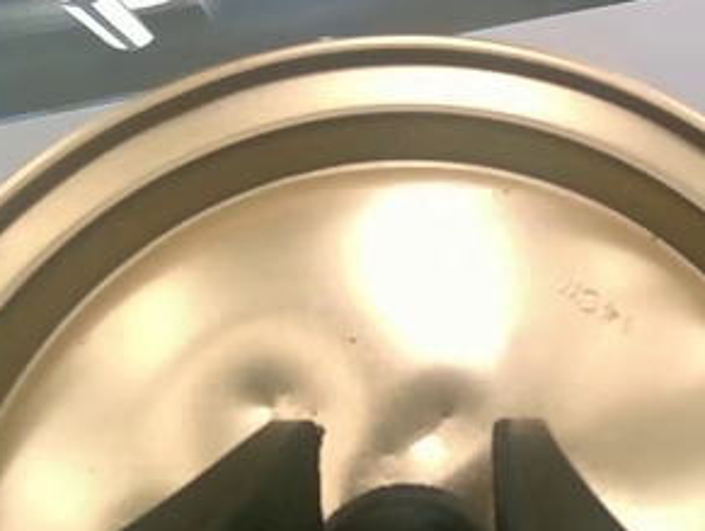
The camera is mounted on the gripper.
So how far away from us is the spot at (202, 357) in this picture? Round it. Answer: Approx. 15 centimetres
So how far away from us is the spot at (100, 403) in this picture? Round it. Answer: Approx. 15 centimetres
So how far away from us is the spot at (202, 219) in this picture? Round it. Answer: Approx. 16 centimetres
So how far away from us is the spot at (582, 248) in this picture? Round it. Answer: Approx. 15 centimetres
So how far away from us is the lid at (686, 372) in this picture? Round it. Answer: Approx. 15 centimetres
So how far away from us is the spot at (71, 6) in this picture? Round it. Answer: Approx. 388 centimetres
